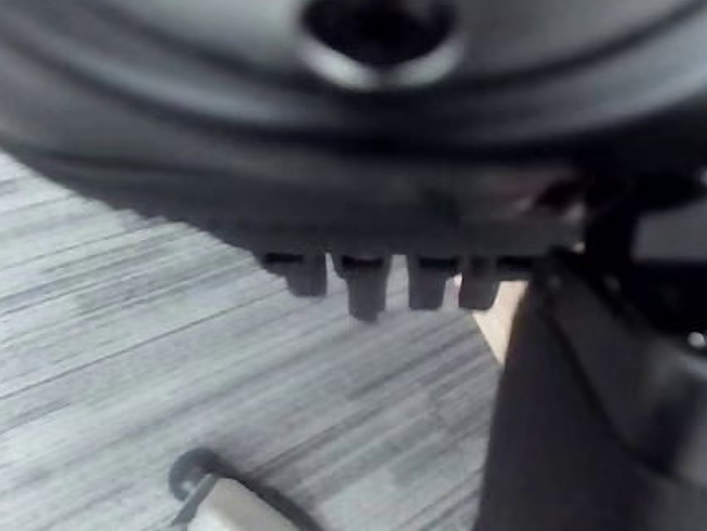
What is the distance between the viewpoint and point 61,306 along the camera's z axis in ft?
1.700

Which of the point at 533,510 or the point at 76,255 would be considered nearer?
the point at 533,510

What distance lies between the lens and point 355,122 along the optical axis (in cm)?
4.7

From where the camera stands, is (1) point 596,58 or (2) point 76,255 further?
(2) point 76,255

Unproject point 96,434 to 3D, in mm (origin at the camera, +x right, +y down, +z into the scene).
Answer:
(-244, 164, 479)

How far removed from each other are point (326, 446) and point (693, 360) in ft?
1.701

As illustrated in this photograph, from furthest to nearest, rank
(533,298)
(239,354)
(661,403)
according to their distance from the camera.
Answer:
(239,354), (533,298), (661,403)

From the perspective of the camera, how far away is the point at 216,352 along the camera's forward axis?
0.532 meters

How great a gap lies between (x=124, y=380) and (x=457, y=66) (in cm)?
53.2

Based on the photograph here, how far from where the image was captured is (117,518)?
45.4 cm

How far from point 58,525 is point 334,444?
257 millimetres

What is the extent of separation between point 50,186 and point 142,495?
1.100 ft

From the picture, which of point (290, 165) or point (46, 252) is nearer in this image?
point (290, 165)

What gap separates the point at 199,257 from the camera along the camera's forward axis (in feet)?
1.866

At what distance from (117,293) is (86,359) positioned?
7.2 cm

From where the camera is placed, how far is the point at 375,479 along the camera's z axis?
0.515m

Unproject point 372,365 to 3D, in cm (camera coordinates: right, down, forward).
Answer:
(2.3, 12.0, 56.5)

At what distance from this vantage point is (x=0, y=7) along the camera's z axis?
0.043 metres

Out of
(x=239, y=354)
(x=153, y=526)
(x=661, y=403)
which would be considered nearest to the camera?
(x=661, y=403)

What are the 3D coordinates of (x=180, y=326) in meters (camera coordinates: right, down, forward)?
(-0.182, 0.067, 0.535)

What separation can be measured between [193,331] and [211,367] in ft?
0.144

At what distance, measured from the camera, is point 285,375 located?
53.8cm

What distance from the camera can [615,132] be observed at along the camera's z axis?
0.045 meters
